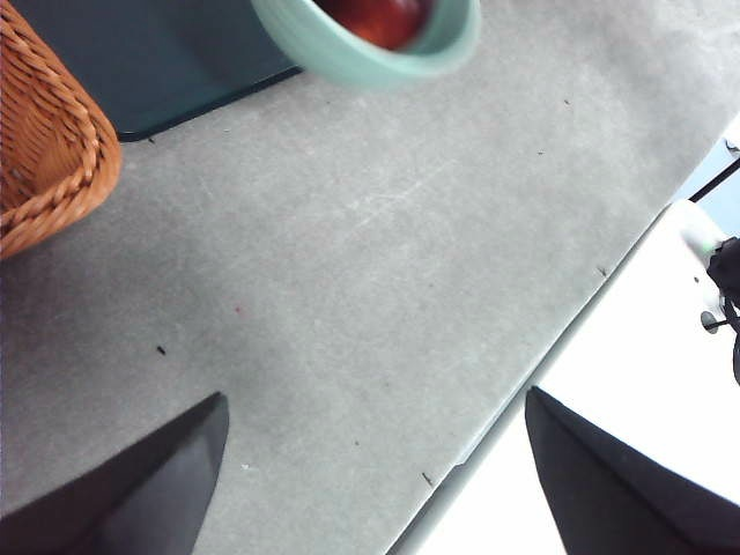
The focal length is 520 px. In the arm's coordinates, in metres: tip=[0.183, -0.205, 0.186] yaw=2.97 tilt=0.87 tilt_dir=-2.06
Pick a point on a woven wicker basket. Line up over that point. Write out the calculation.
Woven wicker basket: at (60, 149)
Where the gripper would land: (265, 477)
Gap right in the picture ~ -0.111 m
Gap up in the picture ~ 0.126 m
Picture right, in the arm's axes = (cos(yaw), sin(yaw)) = (cos(2.97), sin(2.97)) = (-0.985, 0.171)
Picture up, in the arm's axes = (-sin(yaw), cos(yaw)) = (-0.171, -0.985)
Move = gap right * picture right + gap up * picture up = -0.111 * (-0.985, 0.171) + 0.126 * (-0.171, -0.985) = (0.088, -0.143) m
New position = tip + move = (0.183, -0.205) + (0.088, -0.143) = (0.271, -0.348) m
Length of the move = sqrt(0.088**2 + (-0.143)**2) = 0.168 m
Lined up before the move (within 0.02 m)? 0.168 >= 0.02, so no
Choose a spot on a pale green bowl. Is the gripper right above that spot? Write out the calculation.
Pale green bowl: at (315, 41)
Where the gripper would land: (265, 477)
Gap right in the picture ~ -0.015 m (measured parallel to the ground, though from here the point appears right of the landing spot)
Gap up in the picture ~ 0.153 m
Picture right, in the arm's axes = (cos(yaw), sin(yaw)) = (cos(2.97), sin(2.97)) = (-0.985, 0.171)
Picture up, in the arm's axes = (-sin(yaw), cos(yaw)) = (-0.171, -0.985)
Move = gap right * picture right + gap up * picture up = -0.015 * (-0.985, 0.171) + 0.153 * (-0.171, -0.985) = (-0.011, -0.153) m
New position = tip + move = (0.183, -0.205) + (-0.011, -0.153) = (0.172, -0.358) m
Length of the move = sqrt((-0.011)**2 + (-0.153)**2) = 0.153 m
Lined up (within 0.02 m)? 0.153 >= 0.02, so no
